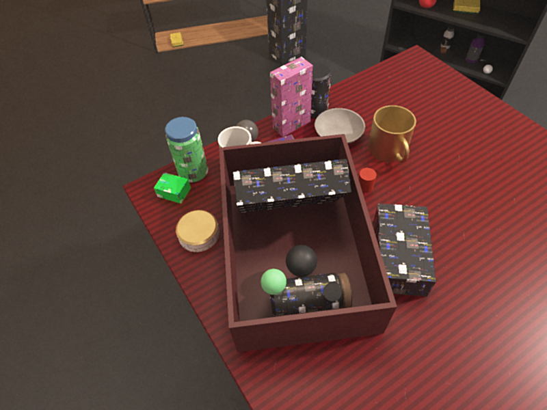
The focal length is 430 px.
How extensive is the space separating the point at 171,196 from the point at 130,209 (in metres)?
1.112

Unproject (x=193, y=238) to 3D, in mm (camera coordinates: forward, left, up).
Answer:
(843, 159, -67)

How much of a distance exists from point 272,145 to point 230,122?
1448mm

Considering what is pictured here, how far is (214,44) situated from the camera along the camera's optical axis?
2691 mm

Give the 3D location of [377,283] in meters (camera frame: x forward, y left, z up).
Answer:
(0.727, -0.177, -0.135)

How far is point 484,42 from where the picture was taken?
2.035 metres

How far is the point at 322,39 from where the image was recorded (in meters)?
2.676

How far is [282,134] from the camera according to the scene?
3.419 ft

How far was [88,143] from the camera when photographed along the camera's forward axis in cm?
221.3

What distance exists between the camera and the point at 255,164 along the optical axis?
35.88 inches

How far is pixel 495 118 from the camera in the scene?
1.058 meters

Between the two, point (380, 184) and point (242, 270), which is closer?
point (242, 270)

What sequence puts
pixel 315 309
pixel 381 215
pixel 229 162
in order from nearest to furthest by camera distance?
pixel 315 309 < pixel 381 215 < pixel 229 162

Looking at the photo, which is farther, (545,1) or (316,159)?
(545,1)

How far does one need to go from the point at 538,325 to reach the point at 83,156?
2.063 metres

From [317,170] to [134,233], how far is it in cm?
132.9

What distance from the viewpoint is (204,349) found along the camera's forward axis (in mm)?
1563
